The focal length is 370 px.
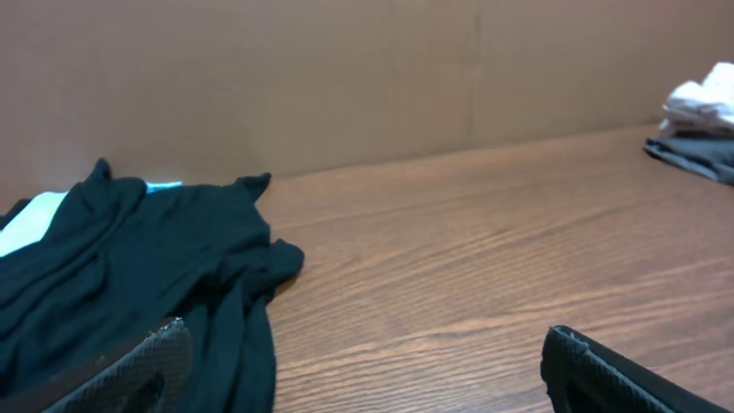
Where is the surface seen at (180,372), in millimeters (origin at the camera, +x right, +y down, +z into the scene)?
(-46, 41, 91)

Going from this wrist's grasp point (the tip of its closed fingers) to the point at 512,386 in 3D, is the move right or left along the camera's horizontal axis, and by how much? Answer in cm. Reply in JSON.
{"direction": "right", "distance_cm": 10.7}

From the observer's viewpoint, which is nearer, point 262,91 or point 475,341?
point 475,341

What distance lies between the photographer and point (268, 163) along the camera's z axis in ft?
1.996

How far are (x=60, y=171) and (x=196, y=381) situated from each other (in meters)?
0.453

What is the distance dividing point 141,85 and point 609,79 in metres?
0.817

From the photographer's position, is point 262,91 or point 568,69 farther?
point 568,69

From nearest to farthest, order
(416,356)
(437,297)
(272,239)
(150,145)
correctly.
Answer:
(416,356) → (437,297) → (272,239) → (150,145)

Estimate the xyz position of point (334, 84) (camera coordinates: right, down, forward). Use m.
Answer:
(-0.053, -0.192, 0.578)

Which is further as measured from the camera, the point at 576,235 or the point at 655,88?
the point at 655,88

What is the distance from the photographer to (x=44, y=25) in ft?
1.462

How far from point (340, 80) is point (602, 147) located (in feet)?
1.591

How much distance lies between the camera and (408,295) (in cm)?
36.1

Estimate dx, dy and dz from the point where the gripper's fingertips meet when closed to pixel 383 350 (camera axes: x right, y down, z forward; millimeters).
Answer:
(13, 83, 209)

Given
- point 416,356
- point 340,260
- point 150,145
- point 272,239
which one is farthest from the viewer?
point 150,145

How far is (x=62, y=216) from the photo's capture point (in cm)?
46.4

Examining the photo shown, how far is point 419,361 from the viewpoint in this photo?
29.3 cm

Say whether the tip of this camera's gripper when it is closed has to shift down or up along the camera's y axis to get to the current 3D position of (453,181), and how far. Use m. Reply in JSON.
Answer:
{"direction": "up", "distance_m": 0.074}

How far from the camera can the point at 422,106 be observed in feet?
2.090

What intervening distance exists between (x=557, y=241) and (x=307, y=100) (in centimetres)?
40.3

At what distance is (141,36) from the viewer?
47.8 cm

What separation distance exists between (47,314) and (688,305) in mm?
550

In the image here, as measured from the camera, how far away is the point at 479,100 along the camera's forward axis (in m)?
0.663

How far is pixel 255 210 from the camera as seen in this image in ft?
1.618

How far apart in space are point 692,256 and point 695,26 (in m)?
0.600

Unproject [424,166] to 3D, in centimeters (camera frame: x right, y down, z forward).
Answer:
(9.5, -6.9, 62.8)

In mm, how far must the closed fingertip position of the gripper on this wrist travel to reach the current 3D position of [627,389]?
56
